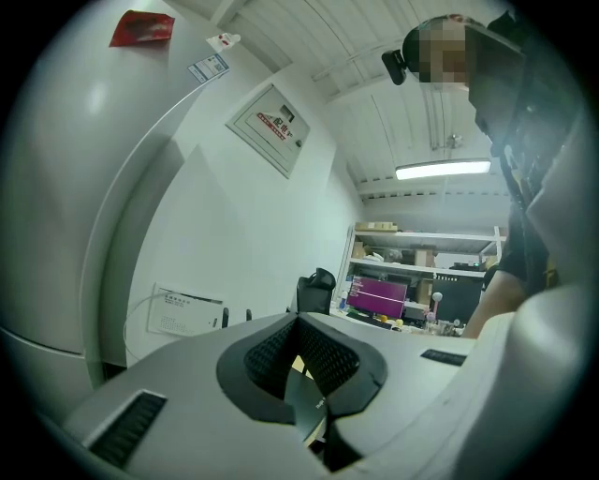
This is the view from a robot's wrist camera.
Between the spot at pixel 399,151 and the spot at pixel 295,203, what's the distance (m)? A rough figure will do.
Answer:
Around 1.85 metres.
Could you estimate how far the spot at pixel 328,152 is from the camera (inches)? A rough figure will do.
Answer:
48 inches from the camera.
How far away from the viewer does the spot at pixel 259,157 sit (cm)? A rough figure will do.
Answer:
Its depth is about 70 centimetres.
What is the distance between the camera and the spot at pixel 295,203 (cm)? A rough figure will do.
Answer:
The depth is 93 centimetres.
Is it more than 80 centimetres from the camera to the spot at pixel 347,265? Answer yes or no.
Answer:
Yes
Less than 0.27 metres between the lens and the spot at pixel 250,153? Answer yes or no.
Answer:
No
